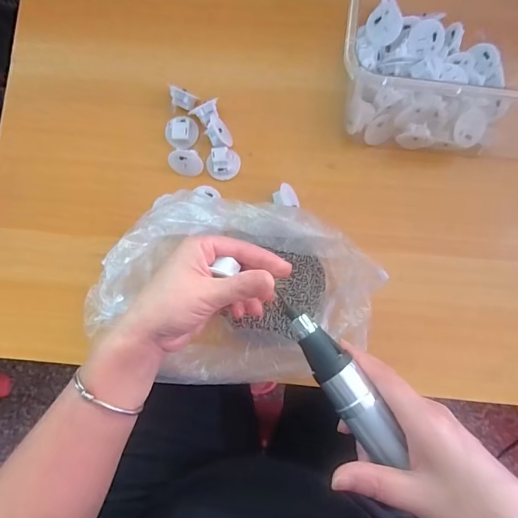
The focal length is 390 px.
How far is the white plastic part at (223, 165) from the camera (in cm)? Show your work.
Opposite edges: (206, 163), (241, 163)
Real size: about 3.4 cm
Size in the image = 241 - 206 = 35 px
Depth = focal length * real size / size in the image = 390 * 3.4 / 35 = 37.9 cm
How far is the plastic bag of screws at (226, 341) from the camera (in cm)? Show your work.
Opposite edges: (87, 293), (367, 341)
Real size: about 24.1 cm
Size in the image = sqrt((367 - 87)^2 + (341 - 293)^2) = 284 px
Depth = focal length * real size / size in the image = 390 * 24.1 / 284 = 33.1 cm
